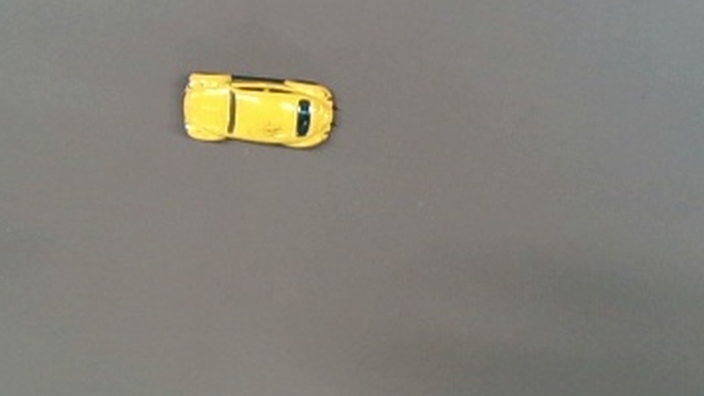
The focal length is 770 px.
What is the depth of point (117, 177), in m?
0.58
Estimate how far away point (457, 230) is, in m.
0.57
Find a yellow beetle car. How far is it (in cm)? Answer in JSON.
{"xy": [262, 109], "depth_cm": 53.1}
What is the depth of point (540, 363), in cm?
58.9
